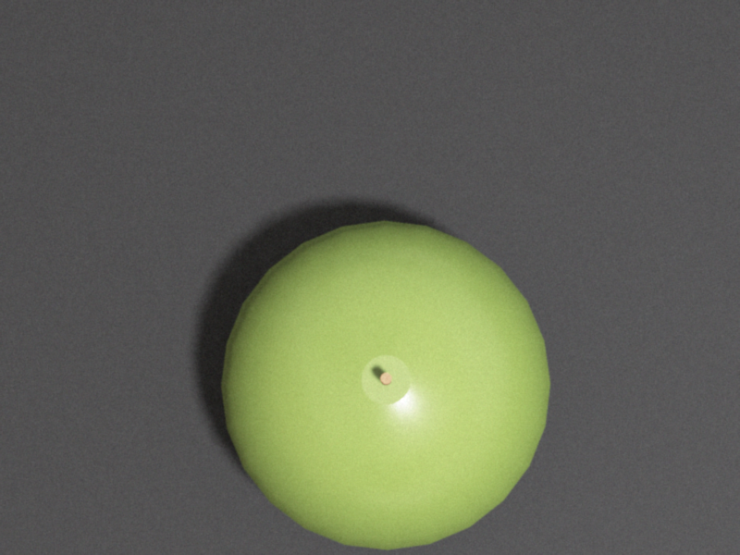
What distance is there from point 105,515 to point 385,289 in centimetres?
11.2

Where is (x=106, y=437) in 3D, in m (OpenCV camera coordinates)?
(-0.067, 0.041, 0.708)

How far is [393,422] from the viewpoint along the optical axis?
2.088 feet

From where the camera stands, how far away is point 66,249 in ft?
2.33

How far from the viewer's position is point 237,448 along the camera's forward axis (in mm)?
665

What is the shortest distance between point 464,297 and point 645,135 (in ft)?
0.30

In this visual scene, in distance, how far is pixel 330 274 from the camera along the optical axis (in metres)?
0.65

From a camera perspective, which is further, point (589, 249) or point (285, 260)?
point (589, 249)

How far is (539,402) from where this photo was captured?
658mm

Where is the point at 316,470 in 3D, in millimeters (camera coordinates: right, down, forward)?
(-12, 45, 642)

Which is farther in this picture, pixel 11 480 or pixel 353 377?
pixel 11 480

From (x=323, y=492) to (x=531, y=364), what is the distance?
5.8cm

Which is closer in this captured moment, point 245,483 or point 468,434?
point 468,434

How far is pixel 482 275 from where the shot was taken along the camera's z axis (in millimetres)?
655

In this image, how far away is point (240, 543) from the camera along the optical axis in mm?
706

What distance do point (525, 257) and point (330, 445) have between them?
98mm

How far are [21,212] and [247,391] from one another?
0.10 metres

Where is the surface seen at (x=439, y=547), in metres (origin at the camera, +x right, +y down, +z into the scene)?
(0.018, 0.068, 0.706)

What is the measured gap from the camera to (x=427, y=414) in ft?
2.09

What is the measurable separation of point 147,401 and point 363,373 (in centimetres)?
9.2

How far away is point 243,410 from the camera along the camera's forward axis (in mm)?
653
